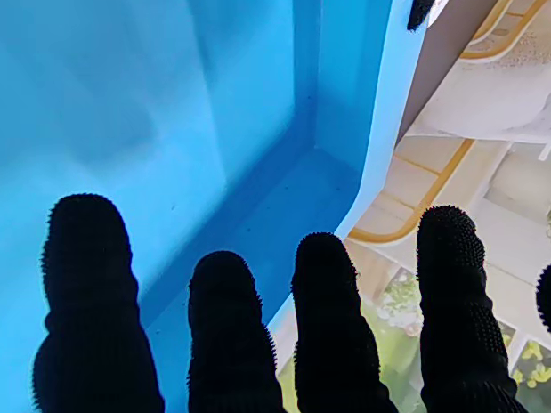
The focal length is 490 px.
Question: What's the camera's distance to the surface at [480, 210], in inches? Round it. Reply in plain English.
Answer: The surface at [480, 210] has a depth from the camera of 20 in.

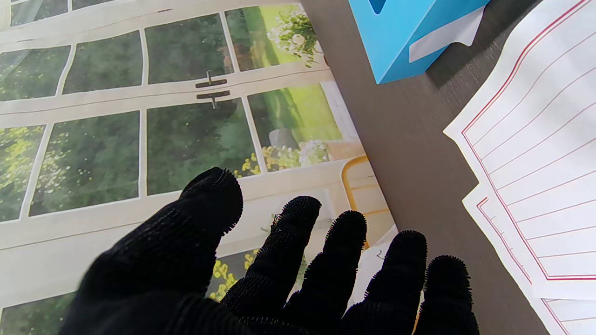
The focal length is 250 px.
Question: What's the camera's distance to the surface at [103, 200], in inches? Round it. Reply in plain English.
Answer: The surface at [103, 200] has a depth from the camera of 17 in.

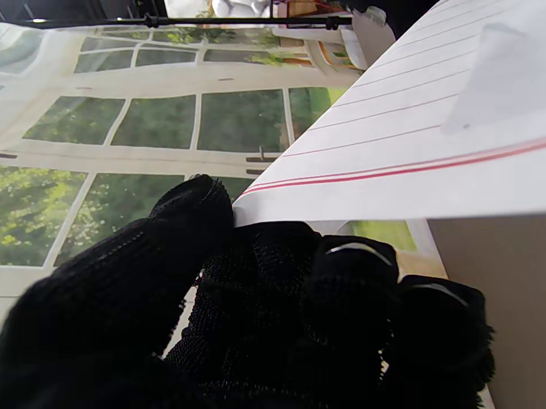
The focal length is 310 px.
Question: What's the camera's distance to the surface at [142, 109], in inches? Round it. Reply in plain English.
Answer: The surface at [142, 109] has a depth from the camera of 26 in.

